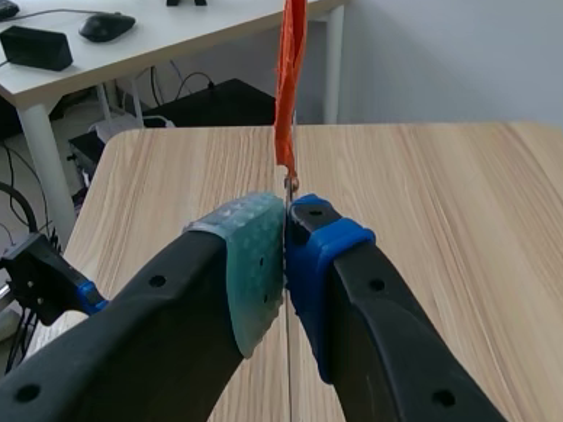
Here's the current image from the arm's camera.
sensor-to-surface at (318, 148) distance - 28.5 inches
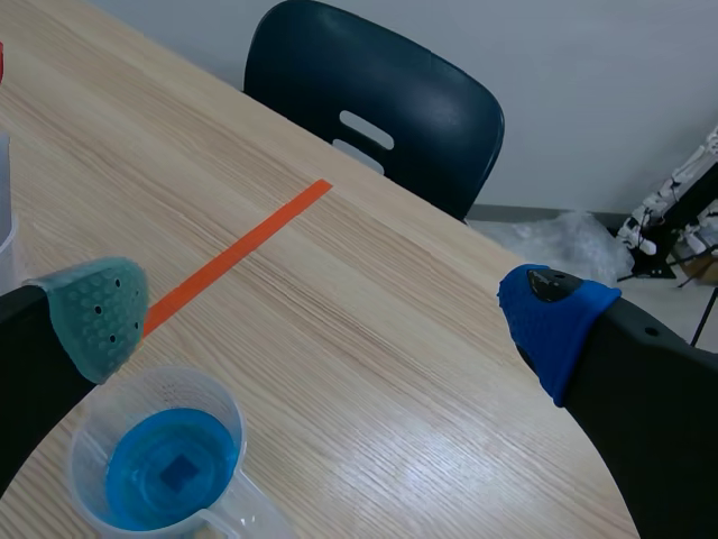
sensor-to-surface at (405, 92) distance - 25.4 inches
